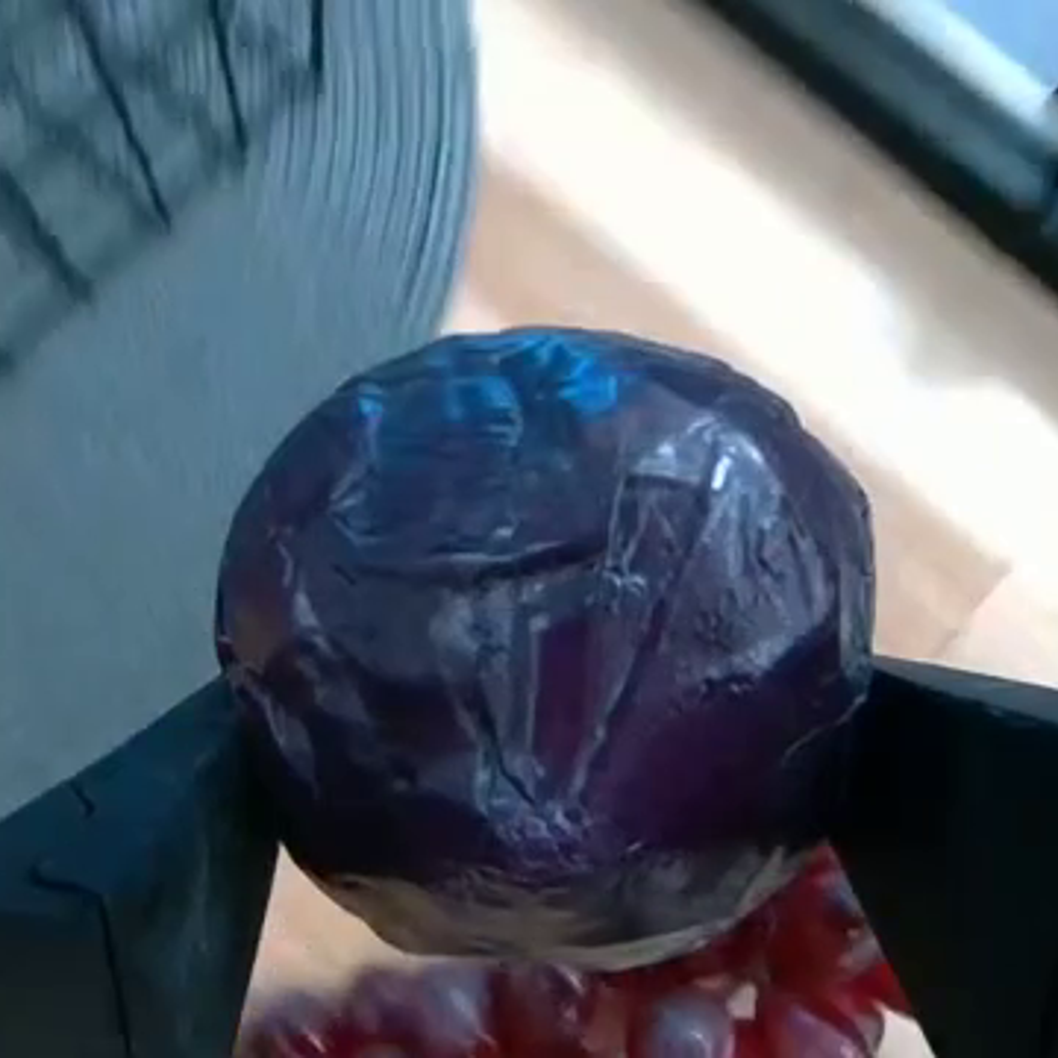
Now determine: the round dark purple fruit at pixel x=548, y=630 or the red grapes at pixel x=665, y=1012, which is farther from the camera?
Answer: the red grapes
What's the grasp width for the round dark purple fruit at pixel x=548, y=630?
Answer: roughly 2.4 in
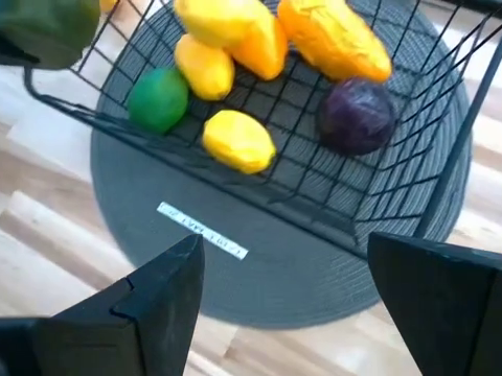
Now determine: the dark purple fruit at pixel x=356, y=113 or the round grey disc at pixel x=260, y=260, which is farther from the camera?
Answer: the round grey disc
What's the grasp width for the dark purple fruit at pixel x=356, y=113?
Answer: roughly 2.5 in
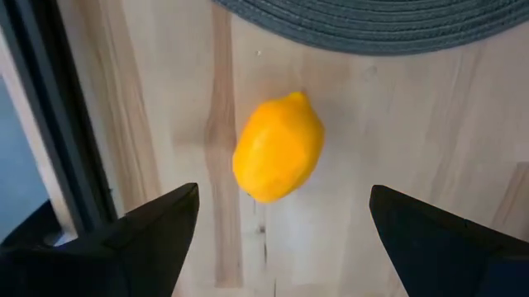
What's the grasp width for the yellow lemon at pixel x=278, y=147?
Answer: roughly 2.2 in
